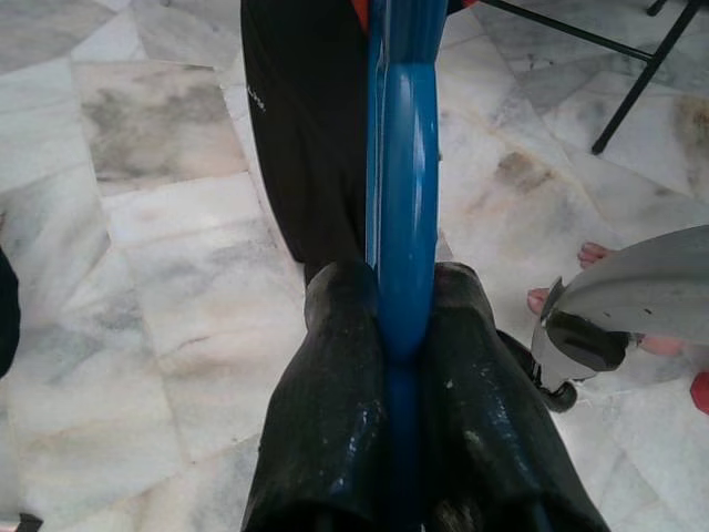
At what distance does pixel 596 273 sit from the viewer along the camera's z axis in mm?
363

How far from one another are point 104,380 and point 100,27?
32.20 inches

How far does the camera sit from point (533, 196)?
0.892 m

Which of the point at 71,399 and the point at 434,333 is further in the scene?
the point at 71,399

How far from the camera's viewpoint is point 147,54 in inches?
39.42

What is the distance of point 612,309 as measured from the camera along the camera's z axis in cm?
34.9

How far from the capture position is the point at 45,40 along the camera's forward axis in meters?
1.017

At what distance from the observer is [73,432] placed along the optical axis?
750mm

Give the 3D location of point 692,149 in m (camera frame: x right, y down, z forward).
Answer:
(0.716, -0.253, 0.925)

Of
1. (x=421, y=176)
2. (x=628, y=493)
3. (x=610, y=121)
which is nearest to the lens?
(x=421, y=176)

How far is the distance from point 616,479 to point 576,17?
3.227 ft

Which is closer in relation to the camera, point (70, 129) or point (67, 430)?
point (67, 430)

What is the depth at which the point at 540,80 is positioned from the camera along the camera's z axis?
3.190 feet

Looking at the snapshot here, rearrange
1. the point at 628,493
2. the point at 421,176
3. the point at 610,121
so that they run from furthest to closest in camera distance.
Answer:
the point at 610,121
the point at 628,493
the point at 421,176

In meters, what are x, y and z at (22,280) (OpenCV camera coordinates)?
(-0.632, 0.023, 0.841)

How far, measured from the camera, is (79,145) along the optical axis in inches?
36.62

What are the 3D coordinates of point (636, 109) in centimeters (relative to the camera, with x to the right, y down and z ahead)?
(61.6, -34.8, 95.3)

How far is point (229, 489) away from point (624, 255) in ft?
2.267

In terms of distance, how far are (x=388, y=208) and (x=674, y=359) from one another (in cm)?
96.2

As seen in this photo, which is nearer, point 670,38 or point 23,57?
point 670,38

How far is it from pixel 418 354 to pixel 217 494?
791 mm

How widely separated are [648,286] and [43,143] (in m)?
1.103

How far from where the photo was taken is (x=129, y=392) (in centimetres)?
77.1
